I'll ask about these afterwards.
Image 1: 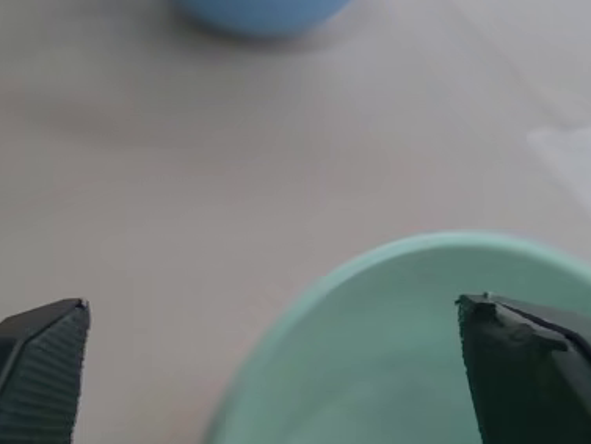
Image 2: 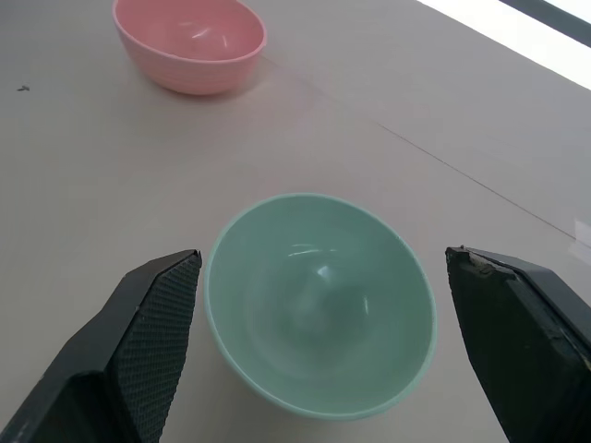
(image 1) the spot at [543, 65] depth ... 39.5 cm
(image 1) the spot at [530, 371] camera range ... 7.9 cm
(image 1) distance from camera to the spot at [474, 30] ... 39.9 cm
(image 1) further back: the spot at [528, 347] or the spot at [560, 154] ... The spot at [560, 154]
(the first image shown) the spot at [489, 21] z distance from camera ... 41.1 cm
